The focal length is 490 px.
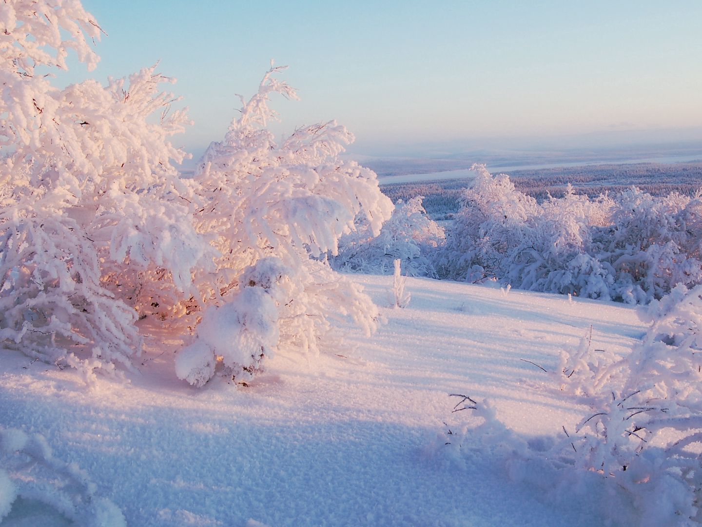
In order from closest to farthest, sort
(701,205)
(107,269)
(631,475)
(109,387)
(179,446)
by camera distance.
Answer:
(631,475) → (179,446) → (109,387) → (107,269) → (701,205)

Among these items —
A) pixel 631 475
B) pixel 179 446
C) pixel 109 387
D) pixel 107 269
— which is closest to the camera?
pixel 631 475

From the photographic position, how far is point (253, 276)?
309 cm

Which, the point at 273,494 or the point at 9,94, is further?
the point at 9,94

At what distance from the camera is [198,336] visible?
3175mm

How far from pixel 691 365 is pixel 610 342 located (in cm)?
317

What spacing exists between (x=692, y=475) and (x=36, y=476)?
2721mm

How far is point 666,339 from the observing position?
255 inches

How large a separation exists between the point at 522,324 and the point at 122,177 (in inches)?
181

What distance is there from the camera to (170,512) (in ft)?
6.68

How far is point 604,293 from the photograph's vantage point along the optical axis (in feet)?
41.1

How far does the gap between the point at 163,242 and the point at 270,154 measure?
1129 mm

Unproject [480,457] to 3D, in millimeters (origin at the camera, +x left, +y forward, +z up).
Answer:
(-670, 2448, -994)

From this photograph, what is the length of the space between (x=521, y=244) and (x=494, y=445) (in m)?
14.2

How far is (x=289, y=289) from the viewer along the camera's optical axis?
11.4 feet

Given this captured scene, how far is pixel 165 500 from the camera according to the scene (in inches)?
83.0

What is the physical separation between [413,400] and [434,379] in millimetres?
484

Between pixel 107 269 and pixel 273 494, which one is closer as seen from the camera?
pixel 273 494

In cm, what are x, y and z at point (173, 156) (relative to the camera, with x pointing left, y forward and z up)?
(112, 323, 68)

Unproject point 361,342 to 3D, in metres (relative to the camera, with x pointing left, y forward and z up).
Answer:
(-0.10, 4.36, -0.71)

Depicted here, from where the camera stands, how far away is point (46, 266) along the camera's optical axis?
2913 mm

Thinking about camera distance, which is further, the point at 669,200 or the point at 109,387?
the point at 669,200

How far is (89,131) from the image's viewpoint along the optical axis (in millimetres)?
3157
